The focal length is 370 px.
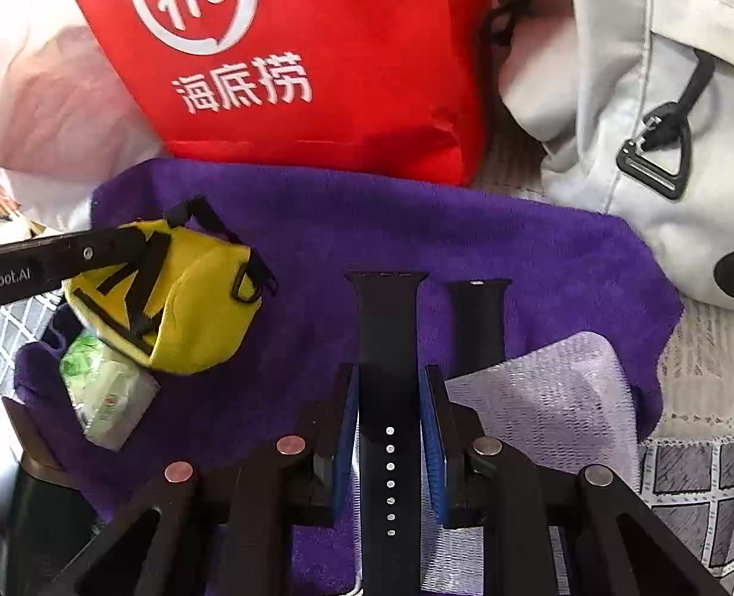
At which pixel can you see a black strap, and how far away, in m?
[384,328], 0.124 m

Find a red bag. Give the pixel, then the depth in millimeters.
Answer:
(316,24), 117 millimeters

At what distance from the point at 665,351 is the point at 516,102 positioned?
0.461ft

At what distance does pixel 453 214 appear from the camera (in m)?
0.165

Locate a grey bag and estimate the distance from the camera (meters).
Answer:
[680, 113], 0.088 meters

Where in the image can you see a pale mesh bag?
(549, 388)

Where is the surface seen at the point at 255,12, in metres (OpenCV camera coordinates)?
(-0.050, -0.120, 0.116)

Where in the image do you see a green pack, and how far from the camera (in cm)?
(106, 395), 15.5 cm

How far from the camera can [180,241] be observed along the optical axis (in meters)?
0.170

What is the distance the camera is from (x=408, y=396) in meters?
0.114

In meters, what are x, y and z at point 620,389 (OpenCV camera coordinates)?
(0.081, 0.031, 0.096)

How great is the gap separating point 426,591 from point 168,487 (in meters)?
0.102

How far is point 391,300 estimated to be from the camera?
129mm

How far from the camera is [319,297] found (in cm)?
18.7

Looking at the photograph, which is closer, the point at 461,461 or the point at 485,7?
the point at 461,461

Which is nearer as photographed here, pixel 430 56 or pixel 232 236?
pixel 430 56

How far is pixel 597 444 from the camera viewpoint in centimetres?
9.3

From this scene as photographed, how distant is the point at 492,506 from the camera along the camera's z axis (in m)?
0.061

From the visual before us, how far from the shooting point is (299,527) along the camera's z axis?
0.132 meters

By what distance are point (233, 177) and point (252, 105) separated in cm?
5.5

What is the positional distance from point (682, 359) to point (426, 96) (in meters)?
0.175
